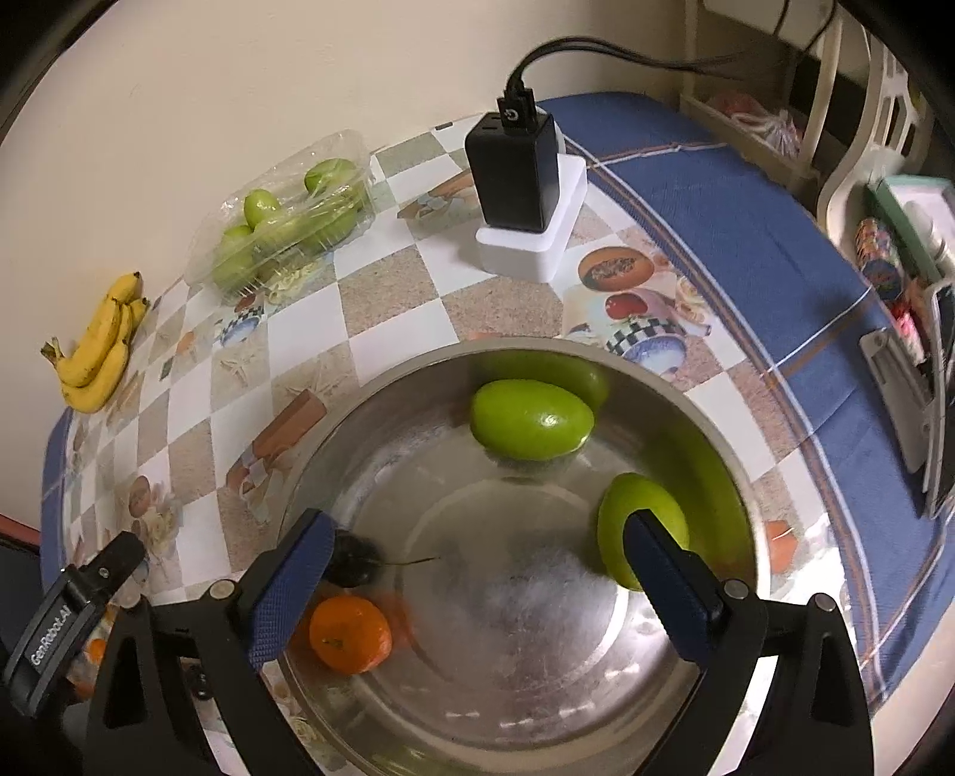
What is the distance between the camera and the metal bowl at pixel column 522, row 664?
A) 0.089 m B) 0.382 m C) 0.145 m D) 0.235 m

C

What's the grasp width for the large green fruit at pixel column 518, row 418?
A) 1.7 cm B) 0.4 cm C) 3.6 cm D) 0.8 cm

C

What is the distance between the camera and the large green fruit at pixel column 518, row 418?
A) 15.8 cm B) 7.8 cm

A

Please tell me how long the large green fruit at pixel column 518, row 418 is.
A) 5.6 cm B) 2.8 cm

A

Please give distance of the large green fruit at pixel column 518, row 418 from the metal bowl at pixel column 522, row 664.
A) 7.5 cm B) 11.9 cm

B

